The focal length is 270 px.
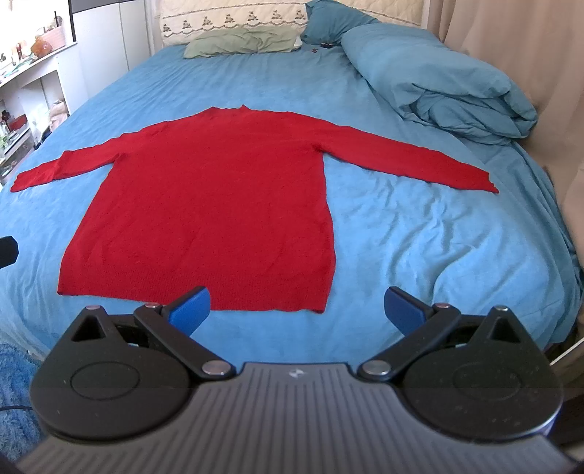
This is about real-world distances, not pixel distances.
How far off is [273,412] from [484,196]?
15.58 inches

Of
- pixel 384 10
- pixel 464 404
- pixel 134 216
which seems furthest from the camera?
pixel 384 10

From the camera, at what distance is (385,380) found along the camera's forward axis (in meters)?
0.05

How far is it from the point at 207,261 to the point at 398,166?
26.7cm

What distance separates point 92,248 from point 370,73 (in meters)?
0.61

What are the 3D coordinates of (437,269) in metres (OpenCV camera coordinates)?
(0.136, 0.039, 0.236)

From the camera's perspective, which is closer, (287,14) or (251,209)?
(251,209)

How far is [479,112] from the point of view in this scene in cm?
44.4

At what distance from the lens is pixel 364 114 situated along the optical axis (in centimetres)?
45.5

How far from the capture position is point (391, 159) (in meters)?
0.35

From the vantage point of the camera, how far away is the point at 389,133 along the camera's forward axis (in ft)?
1.35

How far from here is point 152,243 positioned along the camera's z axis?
0.725 feet

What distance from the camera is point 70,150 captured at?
1.069 feet

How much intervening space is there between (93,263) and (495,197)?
0.50m

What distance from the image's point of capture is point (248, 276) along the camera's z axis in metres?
0.21

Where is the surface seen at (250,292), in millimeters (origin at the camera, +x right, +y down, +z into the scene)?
(-36, 49, 205)

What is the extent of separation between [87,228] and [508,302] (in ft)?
1.46

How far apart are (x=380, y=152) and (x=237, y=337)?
0.30 metres

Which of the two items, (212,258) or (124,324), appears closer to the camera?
(124,324)

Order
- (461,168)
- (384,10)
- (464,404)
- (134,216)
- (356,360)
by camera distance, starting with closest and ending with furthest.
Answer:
1. (464,404)
2. (356,360)
3. (134,216)
4. (461,168)
5. (384,10)

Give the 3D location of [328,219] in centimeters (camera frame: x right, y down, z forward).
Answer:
(3.1, -1.0, 26.2)

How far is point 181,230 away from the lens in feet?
0.77

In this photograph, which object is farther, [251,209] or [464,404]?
[251,209]
